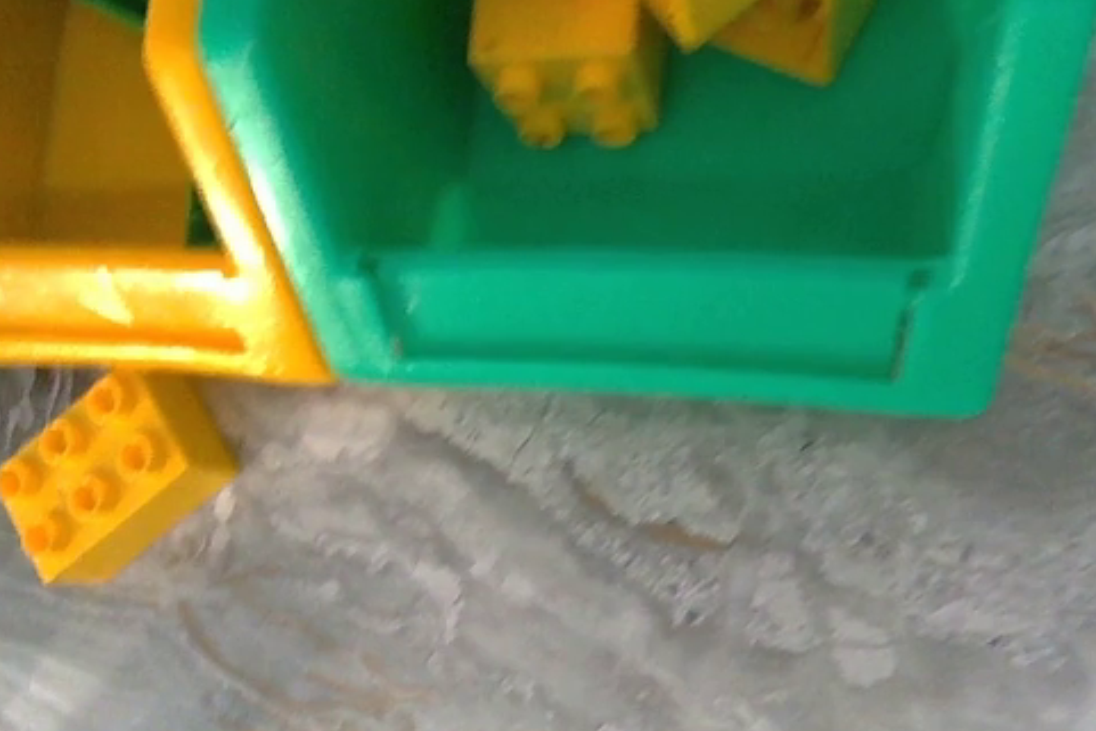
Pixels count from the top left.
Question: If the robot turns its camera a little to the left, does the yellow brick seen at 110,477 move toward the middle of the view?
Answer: yes

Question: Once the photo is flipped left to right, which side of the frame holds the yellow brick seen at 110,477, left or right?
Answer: right

